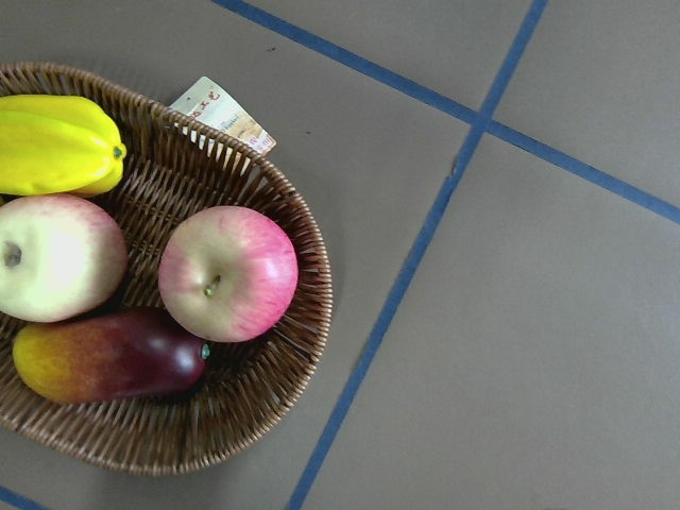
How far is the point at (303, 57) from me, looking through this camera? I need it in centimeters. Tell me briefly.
Close to 35.3 cm.
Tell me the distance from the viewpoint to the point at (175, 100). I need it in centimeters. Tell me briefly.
Close to 35.3 cm.
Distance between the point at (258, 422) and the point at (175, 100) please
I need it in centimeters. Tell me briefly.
Estimated: 23.2 cm.
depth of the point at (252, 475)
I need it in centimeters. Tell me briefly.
Depth: 36.1 cm.
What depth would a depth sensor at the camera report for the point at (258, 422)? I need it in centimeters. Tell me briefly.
Somewhere near 31.9 cm.
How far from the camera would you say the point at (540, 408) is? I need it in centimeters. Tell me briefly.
Looks like 36.1 cm.
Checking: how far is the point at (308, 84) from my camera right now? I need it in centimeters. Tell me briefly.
Maybe 35.3 cm.
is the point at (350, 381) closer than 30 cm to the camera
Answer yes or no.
no
